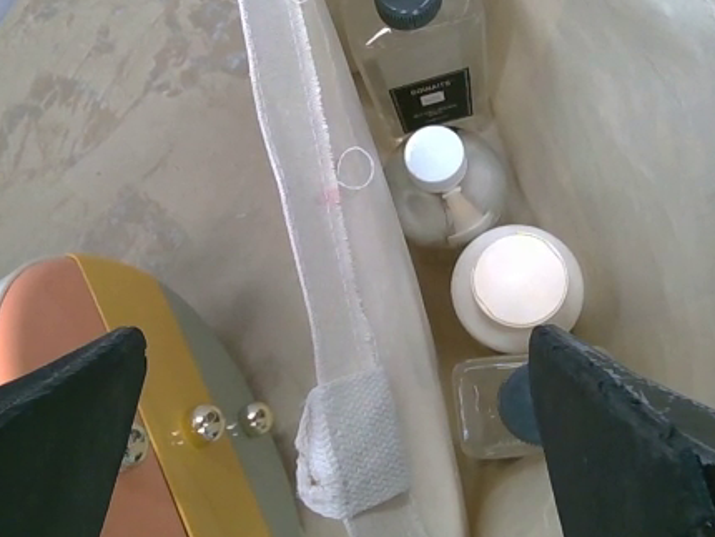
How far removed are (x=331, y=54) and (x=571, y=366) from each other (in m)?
0.176

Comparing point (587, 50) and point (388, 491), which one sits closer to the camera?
point (388, 491)

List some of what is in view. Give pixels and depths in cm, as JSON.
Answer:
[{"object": "tan-capped bottle", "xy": [516, 285], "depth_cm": 31.6}, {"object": "round white bottle", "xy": [443, 185], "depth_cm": 32.5}]

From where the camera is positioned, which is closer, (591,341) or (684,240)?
(684,240)

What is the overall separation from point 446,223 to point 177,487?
0.639ft

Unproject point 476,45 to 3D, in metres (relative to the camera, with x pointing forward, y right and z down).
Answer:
(0.359, 0.067, -0.126)

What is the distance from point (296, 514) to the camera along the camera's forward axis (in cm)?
43.2

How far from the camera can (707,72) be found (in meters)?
0.244

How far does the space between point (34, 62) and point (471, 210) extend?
45.8 cm

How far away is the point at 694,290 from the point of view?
28.5 cm

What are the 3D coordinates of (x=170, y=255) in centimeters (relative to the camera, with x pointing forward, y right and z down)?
(52.9, -15.2, -1.1)

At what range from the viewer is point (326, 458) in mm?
183

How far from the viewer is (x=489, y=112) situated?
457mm

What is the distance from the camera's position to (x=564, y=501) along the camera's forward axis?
12.5 centimetres

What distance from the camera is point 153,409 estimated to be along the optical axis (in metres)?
0.334

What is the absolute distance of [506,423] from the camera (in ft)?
0.932

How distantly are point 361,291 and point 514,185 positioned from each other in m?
0.280

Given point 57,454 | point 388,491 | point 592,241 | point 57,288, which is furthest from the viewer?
point 592,241
